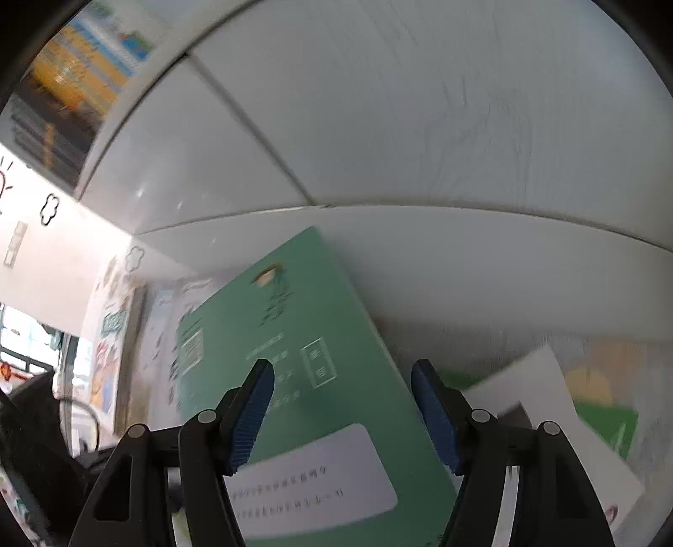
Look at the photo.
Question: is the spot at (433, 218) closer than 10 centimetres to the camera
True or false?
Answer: false

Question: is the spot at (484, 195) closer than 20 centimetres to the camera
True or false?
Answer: true

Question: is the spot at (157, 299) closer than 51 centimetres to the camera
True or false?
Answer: true

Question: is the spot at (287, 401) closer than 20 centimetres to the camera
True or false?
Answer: true

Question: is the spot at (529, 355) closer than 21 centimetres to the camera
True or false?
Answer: true

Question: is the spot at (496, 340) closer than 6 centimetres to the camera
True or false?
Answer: false

